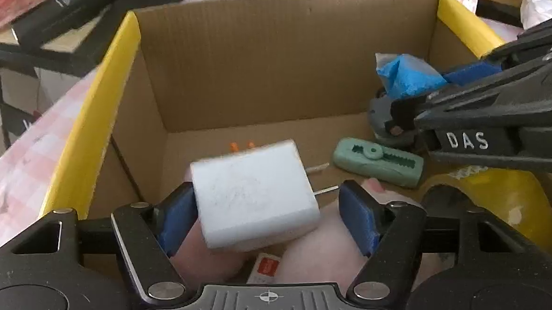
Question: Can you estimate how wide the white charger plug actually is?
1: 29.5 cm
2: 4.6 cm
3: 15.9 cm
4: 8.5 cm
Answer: 2

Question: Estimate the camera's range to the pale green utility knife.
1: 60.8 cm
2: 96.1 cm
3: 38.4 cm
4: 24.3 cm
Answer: 4

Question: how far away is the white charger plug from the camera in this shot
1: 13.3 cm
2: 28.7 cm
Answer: 1

